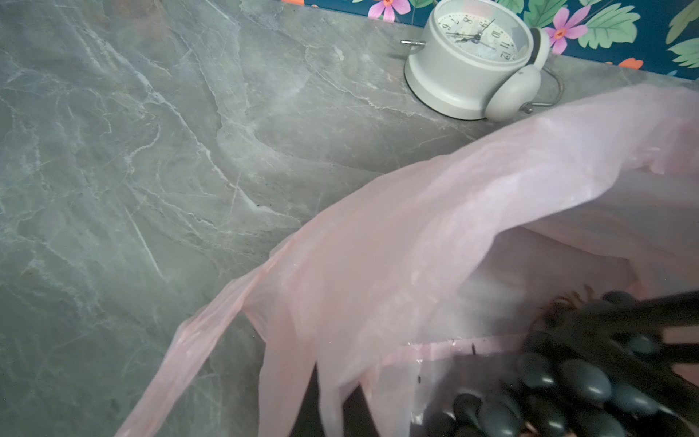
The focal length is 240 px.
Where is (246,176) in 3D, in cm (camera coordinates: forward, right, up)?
(20.6, -7.5, 3.4)

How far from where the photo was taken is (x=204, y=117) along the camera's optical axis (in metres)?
0.226

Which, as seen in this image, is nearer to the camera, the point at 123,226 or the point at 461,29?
the point at 123,226

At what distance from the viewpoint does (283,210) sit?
0.647ft

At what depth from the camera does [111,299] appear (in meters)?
0.160

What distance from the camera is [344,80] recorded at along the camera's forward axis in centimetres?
26.6

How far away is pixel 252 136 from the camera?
0.223m

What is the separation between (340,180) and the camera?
0.214 metres

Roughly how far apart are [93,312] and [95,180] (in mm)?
97

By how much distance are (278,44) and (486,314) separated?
1.049ft

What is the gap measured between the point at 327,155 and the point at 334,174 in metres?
0.020

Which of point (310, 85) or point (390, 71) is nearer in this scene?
point (310, 85)

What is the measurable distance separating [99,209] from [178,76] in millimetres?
141

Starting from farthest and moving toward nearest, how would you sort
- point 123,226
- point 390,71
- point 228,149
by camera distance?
point 390,71
point 228,149
point 123,226

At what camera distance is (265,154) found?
217mm

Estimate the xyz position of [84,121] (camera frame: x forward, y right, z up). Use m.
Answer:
(0.212, -0.217, 0.080)

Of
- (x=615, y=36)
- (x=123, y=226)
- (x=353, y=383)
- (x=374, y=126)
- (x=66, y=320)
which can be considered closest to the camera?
(x=353, y=383)

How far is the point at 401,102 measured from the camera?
26.2 centimetres

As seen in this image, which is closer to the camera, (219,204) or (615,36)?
(219,204)

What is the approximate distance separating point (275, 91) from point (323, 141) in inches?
2.93

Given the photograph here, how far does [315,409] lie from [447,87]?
27.1cm

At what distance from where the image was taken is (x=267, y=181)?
8.12 inches

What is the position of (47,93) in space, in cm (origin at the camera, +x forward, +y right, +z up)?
(21.9, -25.8, 10.6)
